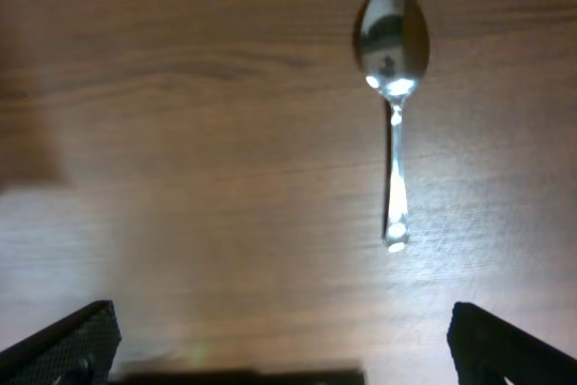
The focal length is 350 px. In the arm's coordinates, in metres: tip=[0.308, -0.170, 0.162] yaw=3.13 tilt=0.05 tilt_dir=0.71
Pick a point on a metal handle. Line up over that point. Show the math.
Metal handle: pixel (398, 224)
Spot straight below the gripper: (290, 133)
Offset right in the image ≈ 0.088 m
Offset up in the image ≈ -0.073 m
Image right, in the arm's axes = (cos(yaw), sin(yaw)) = (cos(3.13), sin(3.13)) = (-1.000, 0.012)
Image up, in the arm's axes = (-sin(yaw), cos(yaw)) = (-0.012, -1.000)
Move = offset right * image right + offset up * image up = 0.088 * (-1.000, 0.012) + (-0.073) * (-0.012, -1.000) = (-0.087, 0.074) m
Goal = tip + move = (0.308, -0.170) + (-0.087, 0.074) = (0.221, -0.096) m
Distance to move = sqrt((-0.087)^2 + 0.074^2) = 0.114 m
Already lined up (within 0.02 m)? 0.114 >= 0.02, so no
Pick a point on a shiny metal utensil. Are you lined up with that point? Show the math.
Shiny metal utensil: pixel (393, 39)
Spot straight below the gripper: (290, 133)
Offset right in the image ≈ 0.063 m
Offset up in the image ≈ 0.063 m
Image right, in the arm's axes = (cos(yaw), sin(yaw)) = (cos(3.13), sin(3.13)) = (-1.000, 0.012)
Image up, in the arm's axes = (-sin(yaw), cos(yaw)) = (-0.012, -1.000)
Move = offset right * image right + offset up * image up = 0.063 * (-1.000, 0.012) + 0.063 * (-0.012, -1.000) = (-0.064, -0.062) m
Goal = tip + move = (0.308, -0.170) + (-0.064, -0.062) = (0.244, -0.232) m
Distance to move = sqrt((-0.064)^2 + (-0.062)^2) = 0.089 m
Lined up (within 0.02 m)? 0.089 >= 0.02, so no
